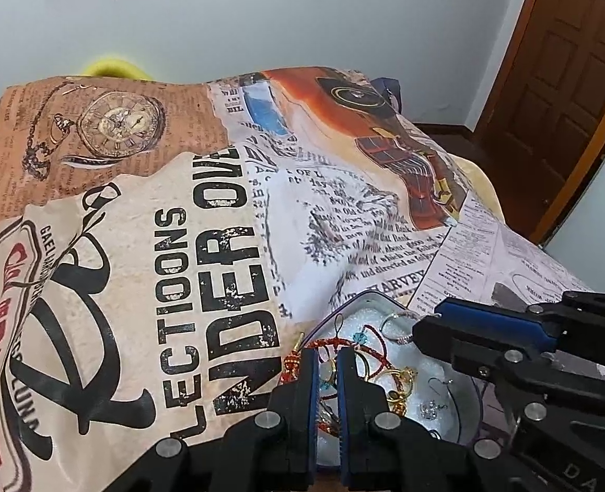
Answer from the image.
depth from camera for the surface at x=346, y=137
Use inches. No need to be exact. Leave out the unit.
19

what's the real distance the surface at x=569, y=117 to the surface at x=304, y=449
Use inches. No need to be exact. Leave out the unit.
77

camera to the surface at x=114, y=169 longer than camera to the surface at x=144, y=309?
yes

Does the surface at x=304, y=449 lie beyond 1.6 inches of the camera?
yes

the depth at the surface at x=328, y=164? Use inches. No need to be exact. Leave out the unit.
13

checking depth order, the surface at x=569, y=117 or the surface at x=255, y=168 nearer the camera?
surface at x=255, y=168

